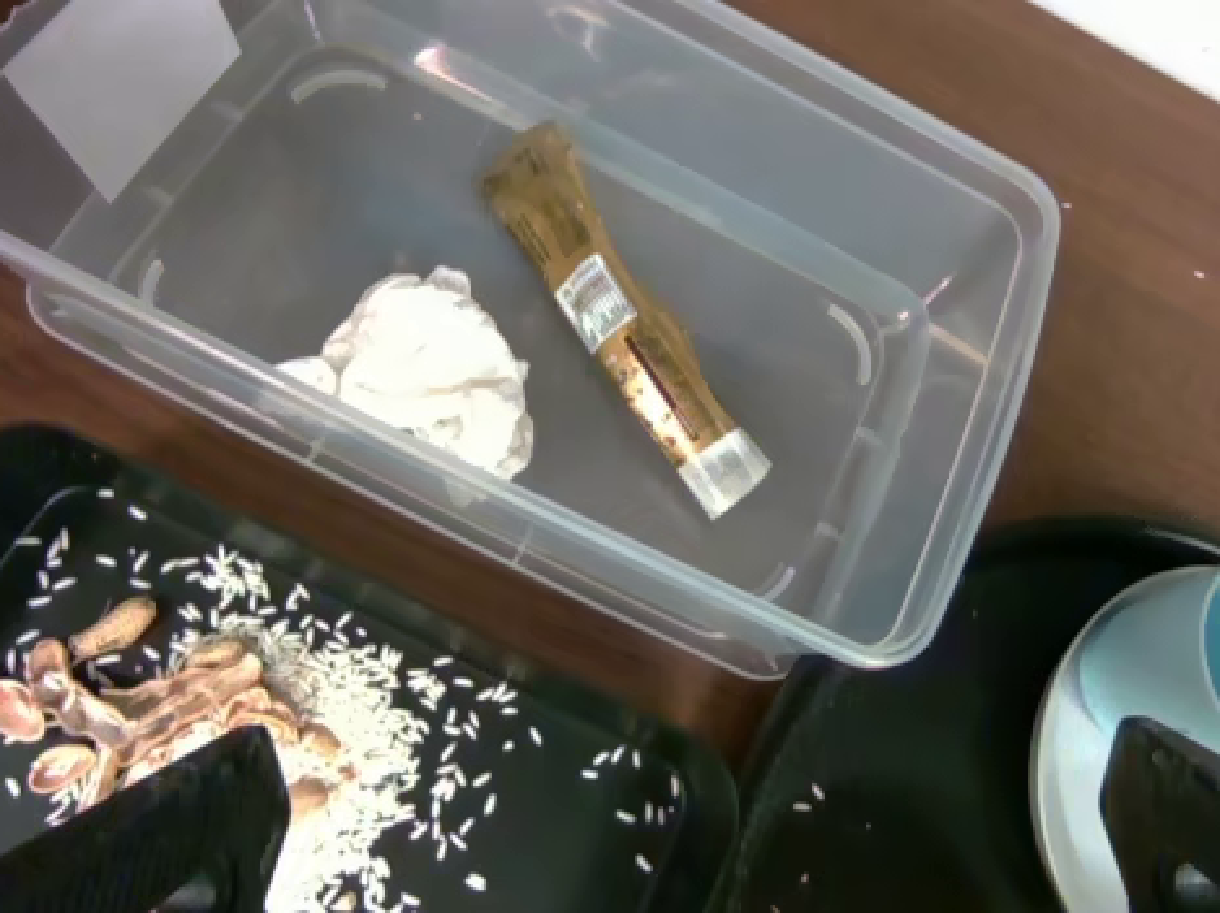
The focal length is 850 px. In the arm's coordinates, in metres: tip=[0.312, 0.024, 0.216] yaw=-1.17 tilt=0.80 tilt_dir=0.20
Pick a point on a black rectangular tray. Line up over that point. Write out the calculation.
Black rectangular tray: at (14, 490)
Where the gripper would land: (569, 758)
Offset right in the image: about -0.190 m
Offset up in the image: about 0.083 m
Image right, in the arm's axes = (cos(yaw), sin(yaw)) = (cos(-1.17), sin(-1.17)) = (0.390, -0.921)
Image up, in the arm's axes = (-sin(yaw), cos(yaw)) = (0.921, 0.390)
Move = offset right * image right + offset up * image up = -0.190 * (0.390, -0.921) + 0.083 * (0.921, 0.390) = (0.002, 0.207) m
New position = tip + move = (0.312, 0.024) + (0.002, 0.207) = (0.314, 0.231) m
Distance to move = sqrt(0.002^2 + 0.207^2) = 0.207 m
Lined up already (within 0.02 m)? 0.207 >= 0.02, so no
